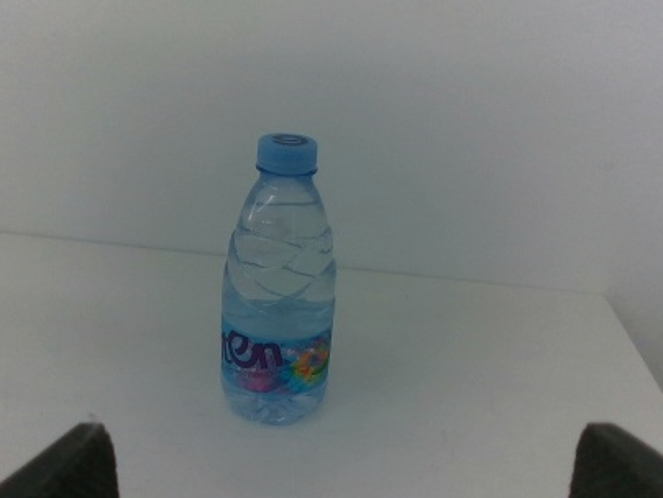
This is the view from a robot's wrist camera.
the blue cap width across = 0.030 m
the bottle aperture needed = 0.063 m
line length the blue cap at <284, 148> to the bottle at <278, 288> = 0.075 m
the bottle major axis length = 0.166 m
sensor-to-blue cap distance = 0.379 m
